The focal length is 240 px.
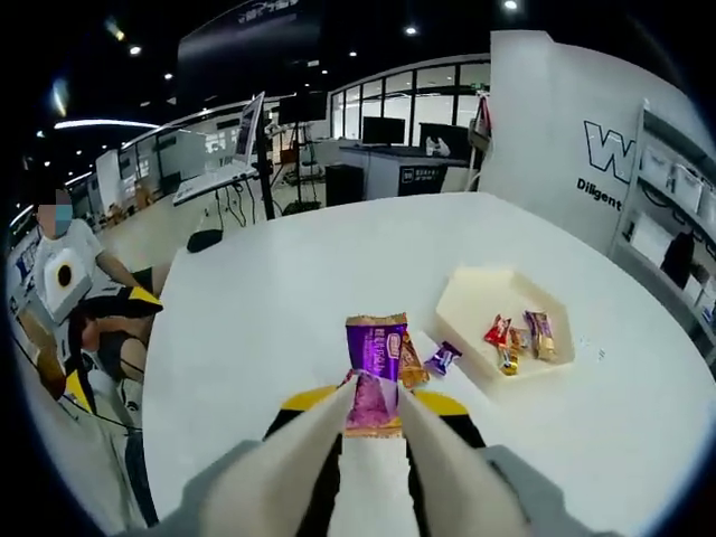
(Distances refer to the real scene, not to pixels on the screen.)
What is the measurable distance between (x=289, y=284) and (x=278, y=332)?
97 mm

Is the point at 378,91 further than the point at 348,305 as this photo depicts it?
Yes

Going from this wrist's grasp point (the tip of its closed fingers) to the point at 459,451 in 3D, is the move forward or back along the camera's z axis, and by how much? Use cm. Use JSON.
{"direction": "back", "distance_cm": 7.4}

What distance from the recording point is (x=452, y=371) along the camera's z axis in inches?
9.19

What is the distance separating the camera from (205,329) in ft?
0.86

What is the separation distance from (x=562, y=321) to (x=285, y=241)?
0.52m

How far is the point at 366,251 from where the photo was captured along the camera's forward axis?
436mm

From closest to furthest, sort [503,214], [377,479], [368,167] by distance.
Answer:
[377,479], [503,214], [368,167]

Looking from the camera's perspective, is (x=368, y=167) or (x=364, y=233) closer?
(x=364, y=233)

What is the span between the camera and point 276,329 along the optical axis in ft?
0.91

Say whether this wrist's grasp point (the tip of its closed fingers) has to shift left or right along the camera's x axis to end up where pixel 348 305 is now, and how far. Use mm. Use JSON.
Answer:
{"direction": "left", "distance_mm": 40}

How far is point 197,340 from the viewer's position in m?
0.25

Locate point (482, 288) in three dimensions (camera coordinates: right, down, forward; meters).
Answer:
(0.176, 0.010, 0.337)

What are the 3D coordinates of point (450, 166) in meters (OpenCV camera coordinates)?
(0.806, -1.159, 2.059)

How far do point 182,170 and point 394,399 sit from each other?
6.87 metres

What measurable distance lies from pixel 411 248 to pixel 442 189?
201.3 centimetres

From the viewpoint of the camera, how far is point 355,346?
14.2 centimetres

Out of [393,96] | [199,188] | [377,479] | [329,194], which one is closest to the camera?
[377,479]

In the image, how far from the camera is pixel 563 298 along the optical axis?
336 millimetres

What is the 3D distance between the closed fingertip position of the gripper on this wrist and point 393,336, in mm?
26

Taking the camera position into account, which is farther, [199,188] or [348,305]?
[199,188]

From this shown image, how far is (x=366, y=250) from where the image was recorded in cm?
43.9

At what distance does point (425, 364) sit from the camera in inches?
9.15

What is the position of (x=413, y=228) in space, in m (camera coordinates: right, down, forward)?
(0.101, -0.123, 0.530)

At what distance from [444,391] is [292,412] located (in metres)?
0.18

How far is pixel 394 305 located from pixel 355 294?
58 millimetres

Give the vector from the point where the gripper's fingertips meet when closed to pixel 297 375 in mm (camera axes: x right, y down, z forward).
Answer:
(-88, 44, 99)
